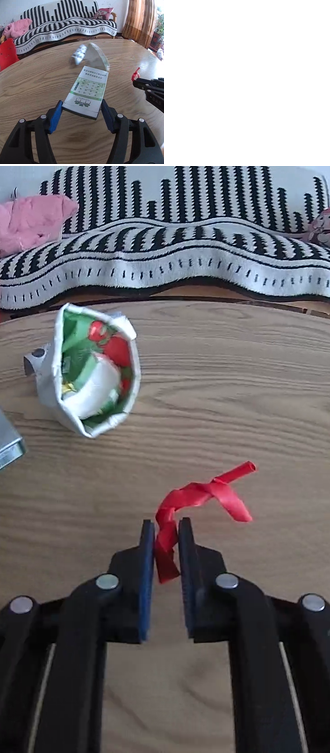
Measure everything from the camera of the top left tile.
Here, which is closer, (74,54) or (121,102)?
(121,102)

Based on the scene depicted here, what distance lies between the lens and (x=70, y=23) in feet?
2.28

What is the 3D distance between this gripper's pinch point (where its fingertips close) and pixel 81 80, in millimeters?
38

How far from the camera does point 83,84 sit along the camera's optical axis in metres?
0.13

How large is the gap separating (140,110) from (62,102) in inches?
7.02

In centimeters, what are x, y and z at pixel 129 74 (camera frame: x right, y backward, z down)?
(15.3, -21.2, -2.5)

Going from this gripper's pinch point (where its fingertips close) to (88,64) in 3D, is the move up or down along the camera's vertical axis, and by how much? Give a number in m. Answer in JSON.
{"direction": "up", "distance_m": 0.081}

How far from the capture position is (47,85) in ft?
0.64

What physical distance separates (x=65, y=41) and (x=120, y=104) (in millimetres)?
937

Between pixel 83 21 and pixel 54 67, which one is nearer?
pixel 54 67

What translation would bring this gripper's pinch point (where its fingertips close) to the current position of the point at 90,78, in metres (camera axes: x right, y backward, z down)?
(0.018, -0.013, -0.041)

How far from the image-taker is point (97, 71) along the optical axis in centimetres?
15.6

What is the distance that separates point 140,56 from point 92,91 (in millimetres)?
342

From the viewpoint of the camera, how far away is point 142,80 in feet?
0.48

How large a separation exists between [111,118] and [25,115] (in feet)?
0.60

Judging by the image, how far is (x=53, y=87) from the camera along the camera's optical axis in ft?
0.62

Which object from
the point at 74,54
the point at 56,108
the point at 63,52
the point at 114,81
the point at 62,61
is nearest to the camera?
the point at 56,108

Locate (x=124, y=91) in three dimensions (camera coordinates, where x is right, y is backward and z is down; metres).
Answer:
(0.108, -0.175, 0.023)

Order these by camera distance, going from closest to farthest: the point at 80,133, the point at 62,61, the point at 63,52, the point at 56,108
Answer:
the point at 56,108 → the point at 80,133 → the point at 62,61 → the point at 63,52

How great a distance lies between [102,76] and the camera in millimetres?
147

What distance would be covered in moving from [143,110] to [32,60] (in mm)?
426

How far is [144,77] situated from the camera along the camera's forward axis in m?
0.20

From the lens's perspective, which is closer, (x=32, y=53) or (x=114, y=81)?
(x=114, y=81)

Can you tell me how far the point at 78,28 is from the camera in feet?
2.39

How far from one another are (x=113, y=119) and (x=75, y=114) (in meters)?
0.06

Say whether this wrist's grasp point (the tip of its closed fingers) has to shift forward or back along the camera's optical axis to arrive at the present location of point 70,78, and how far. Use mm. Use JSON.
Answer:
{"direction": "forward", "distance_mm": 75}

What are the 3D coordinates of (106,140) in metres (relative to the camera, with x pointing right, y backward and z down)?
(0.046, -0.109, 0.110)
